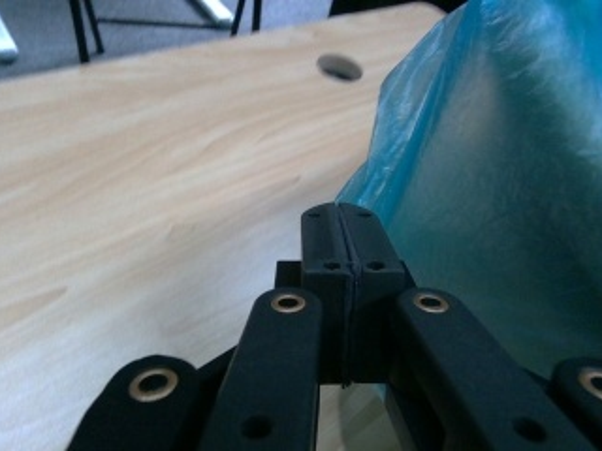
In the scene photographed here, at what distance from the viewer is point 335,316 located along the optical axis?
83mm

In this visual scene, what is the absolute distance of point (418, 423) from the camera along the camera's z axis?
0.069 meters

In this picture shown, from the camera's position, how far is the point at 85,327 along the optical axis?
0.216m

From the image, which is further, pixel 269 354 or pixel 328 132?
pixel 328 132

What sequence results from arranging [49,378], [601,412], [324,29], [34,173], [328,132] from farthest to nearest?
1. [324,29]
2. [328,132]
3. [34,173]
4. [49,378]
5. [601,412]

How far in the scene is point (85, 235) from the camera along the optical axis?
24.7 cm

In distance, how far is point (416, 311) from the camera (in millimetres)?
73

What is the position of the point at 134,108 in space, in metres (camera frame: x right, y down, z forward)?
(-0.133, -0.094, 0.323)

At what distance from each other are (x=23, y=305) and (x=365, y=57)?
15.67 inches

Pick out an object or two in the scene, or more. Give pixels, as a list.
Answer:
- bag film (557, 188)

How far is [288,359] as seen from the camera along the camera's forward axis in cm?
6.0

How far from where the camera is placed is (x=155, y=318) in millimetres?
226

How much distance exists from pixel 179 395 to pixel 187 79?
1.151 feet

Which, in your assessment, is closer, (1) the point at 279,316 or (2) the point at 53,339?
(1) the point at 279,316

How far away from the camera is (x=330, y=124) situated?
36.5cm

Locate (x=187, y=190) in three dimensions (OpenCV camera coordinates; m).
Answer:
(-0.080, -0.024, 0.285)

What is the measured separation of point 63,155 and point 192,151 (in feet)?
0.291
